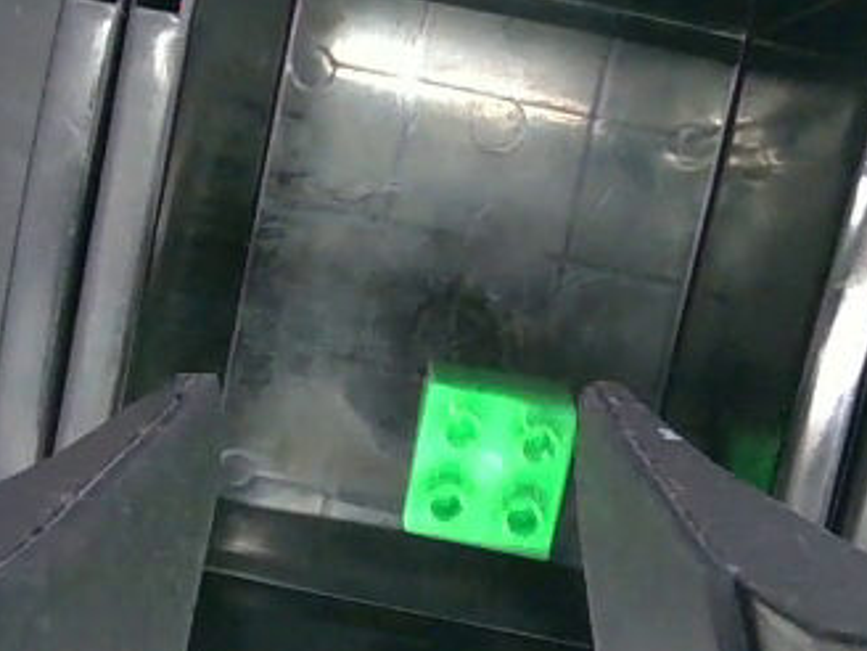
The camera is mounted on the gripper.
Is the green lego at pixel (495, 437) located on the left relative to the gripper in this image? No.
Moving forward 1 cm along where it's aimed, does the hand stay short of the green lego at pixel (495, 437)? Yes.
